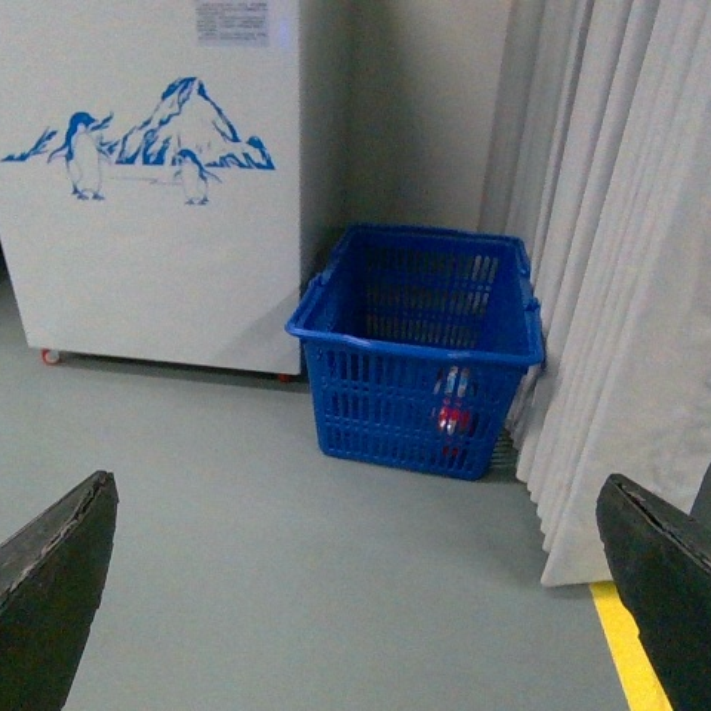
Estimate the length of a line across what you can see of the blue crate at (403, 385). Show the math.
Physical size ~ 30.4 cm
Edge pixels: (294, 335), (537, 363)
Size in pixels = sqrt((537 - 294)**2 + (363 - 335)**2) = 245 px
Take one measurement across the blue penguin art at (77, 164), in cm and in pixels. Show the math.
Physical size ~ 12.0 cm
Edge pixels: (73, 195), (84, 113)
Size in pixels = sqrt((84 - 73)**2 + (195 - 113)**2) = 83 px
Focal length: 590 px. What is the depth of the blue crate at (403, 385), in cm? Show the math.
Distance from the camera = focal length * physical size / size in pixels = 590 * 30.4 / 245 = 73.2 cm
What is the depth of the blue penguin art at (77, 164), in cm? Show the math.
Distance from the camera = focal length * physical size / size in pixels = 590 * 12.0 / 83 = 85.3 cm
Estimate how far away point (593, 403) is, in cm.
60.7
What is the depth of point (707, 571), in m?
0.076
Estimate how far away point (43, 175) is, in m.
0.869
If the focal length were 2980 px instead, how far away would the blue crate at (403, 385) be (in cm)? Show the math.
Distance from the camera = focal length * physical size / size in pixels = 2980 * 30.4 / 245 = 369.8 cm
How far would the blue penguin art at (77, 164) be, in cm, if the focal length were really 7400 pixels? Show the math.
Distance from the camera = focal length * physical size / size in pixels = 7400 * 12.0 / 83 = 1069.9 cm
